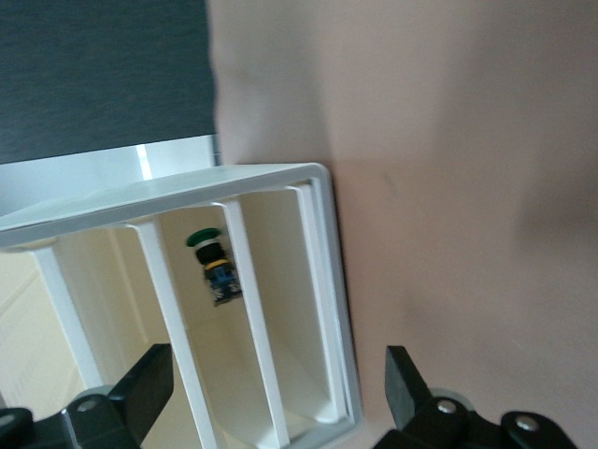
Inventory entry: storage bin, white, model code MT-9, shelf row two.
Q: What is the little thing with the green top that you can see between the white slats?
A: It looks like a small toy figure with a green top and a dark body.
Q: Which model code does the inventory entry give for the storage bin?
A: MT-9
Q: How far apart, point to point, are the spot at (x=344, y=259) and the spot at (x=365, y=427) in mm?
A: 188
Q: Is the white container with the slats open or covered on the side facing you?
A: Open, apart from the slats
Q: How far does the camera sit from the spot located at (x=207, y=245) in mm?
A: 389
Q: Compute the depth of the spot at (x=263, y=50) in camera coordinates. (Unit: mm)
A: 399
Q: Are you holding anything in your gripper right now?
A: No, the gripper's fingers are open and nothing is between them.
